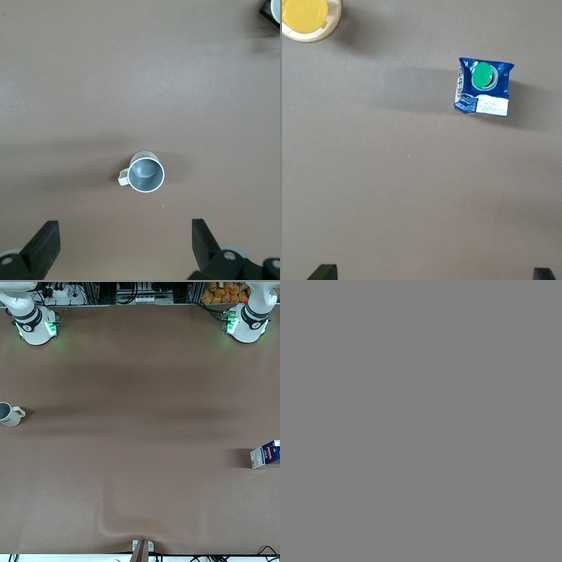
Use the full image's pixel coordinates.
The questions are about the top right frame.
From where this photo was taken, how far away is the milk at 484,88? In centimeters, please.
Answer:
41.6 centimeters.
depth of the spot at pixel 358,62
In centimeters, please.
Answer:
63.6 centimeters.
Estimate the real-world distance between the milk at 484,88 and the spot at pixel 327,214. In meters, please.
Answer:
0.428 meters.
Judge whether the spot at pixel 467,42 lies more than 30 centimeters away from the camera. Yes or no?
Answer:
Yes.
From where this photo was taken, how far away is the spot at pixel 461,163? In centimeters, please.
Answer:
62.8 centimeters.
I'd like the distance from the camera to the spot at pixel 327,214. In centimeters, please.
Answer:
67.5 centimeters.
